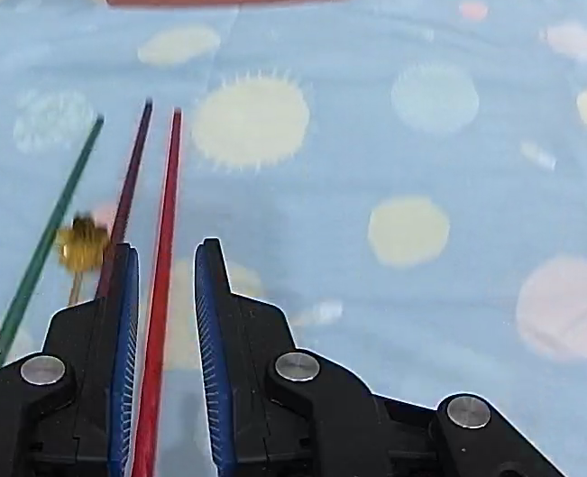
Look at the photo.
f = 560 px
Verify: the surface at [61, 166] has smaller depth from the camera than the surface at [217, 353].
No
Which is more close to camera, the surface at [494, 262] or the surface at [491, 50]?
The surface at [494, 262]
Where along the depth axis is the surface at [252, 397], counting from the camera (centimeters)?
8.2 cm
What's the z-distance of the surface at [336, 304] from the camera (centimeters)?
22.5 cm
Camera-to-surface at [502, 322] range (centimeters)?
21.2 cm
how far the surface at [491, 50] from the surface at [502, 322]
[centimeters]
16.3 cm
